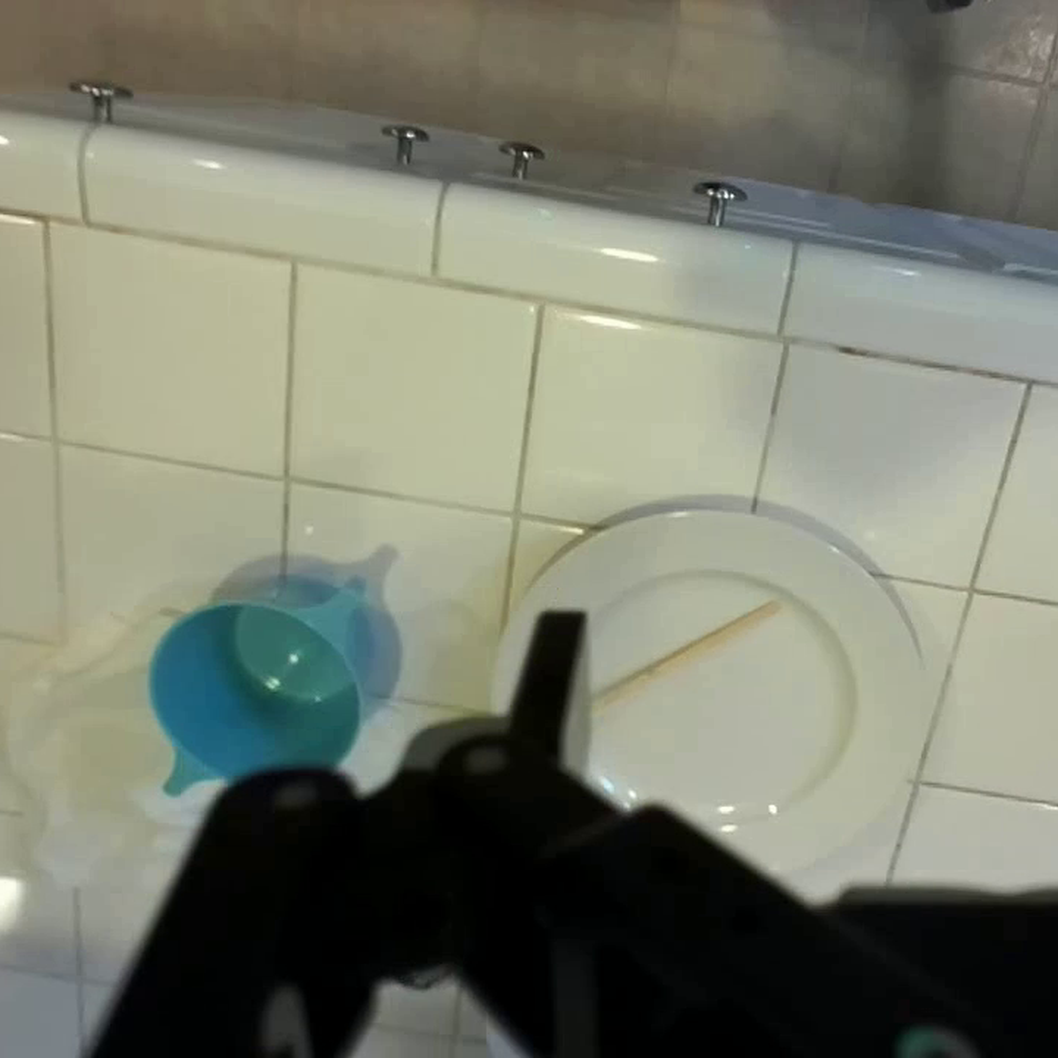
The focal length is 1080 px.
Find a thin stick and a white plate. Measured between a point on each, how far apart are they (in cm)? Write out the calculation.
Thin stick: at (756, 614), depth ≈ 51.9 cm
White plate: at (769, 739), depth ≈ 54.3 cm
Difference across the image ≈ 6.6 cm
Depth difference = 54.3 - 51.9 = 2.4 cm
Total distance = √(difference across the image² + depth difference²) = √(6.6² + 2.4²) = 7.0 cm
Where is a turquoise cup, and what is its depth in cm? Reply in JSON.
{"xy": [259, 659], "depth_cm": 54.5}
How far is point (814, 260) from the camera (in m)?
0.47
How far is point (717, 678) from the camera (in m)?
0.53
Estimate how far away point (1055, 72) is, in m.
1.32
